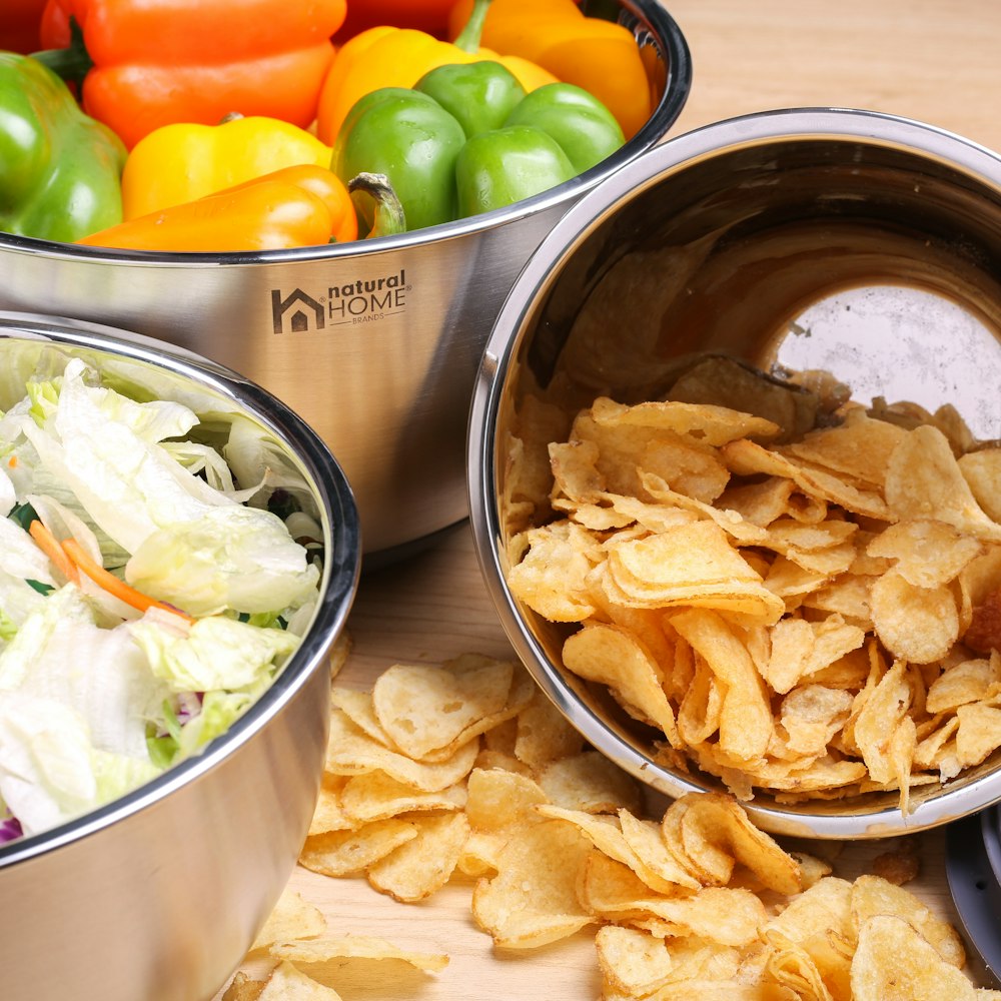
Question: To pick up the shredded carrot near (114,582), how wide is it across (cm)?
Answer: 0.4 centimeters

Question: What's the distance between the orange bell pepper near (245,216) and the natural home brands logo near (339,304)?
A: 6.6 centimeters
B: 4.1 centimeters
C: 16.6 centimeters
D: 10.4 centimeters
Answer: B

